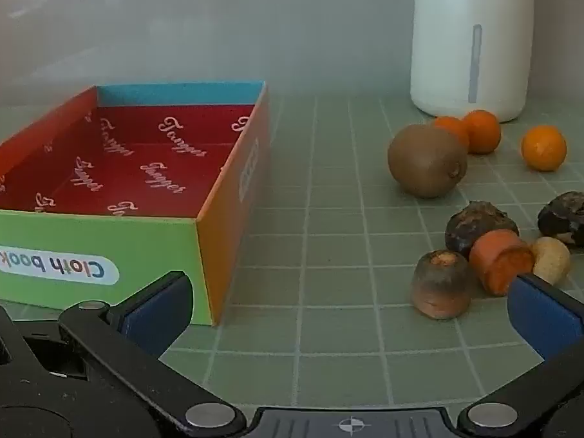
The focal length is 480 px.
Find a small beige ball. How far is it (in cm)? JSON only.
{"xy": [552, 260], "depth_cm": 23.5}
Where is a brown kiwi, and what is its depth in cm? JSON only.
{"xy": [427, 159], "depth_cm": 32.2}
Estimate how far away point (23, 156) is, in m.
0.29
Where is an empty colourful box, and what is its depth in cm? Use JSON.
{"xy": [69, 230], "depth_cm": 18.6}
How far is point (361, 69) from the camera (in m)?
0.60
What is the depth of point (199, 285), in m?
0.20
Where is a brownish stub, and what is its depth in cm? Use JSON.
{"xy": [441, 283], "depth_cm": 21.8}
